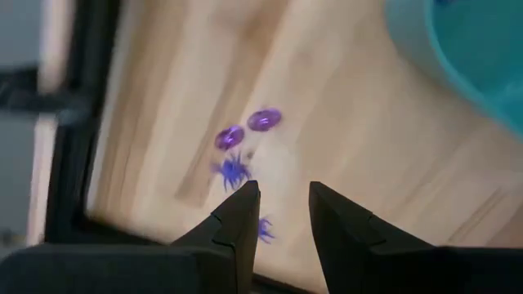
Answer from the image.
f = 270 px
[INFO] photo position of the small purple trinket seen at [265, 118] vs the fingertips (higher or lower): higher
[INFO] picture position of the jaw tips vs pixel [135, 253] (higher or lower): higher
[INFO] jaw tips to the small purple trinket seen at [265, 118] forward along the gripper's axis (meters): 0.09
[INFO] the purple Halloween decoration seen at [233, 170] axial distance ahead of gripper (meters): 0.09
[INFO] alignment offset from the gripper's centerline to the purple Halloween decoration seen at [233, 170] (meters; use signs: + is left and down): [+0.03, +0.03]
